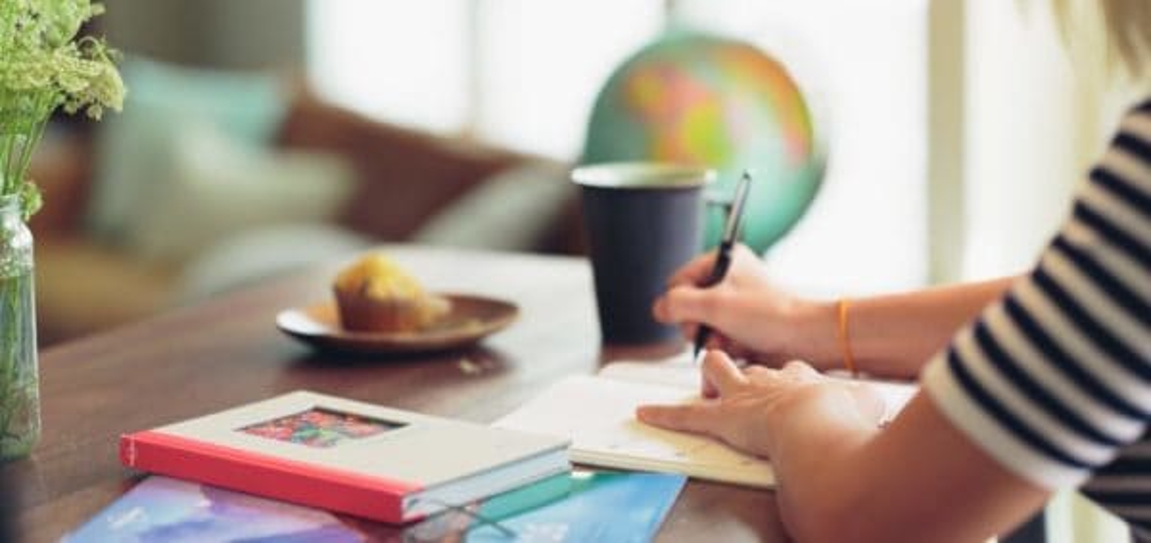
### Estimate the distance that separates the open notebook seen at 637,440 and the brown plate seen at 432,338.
0.25 meters

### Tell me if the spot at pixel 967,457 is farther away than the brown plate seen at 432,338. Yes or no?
no

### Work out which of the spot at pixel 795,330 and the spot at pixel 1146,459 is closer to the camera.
the spot at pixel 1146,459

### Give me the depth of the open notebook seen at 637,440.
1.57 meters

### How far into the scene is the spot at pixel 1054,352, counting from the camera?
1.32 meters

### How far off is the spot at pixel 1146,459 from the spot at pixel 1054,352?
0.12 meters

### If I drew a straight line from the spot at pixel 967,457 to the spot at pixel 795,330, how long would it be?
0.41 meters

